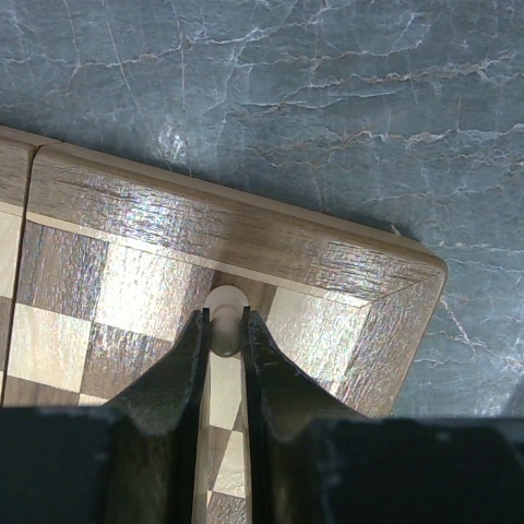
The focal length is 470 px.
Query: Measure how far the board located at (200, 218) is from the gripper's fingertips. Use millimeters.
Result: around 35 mm
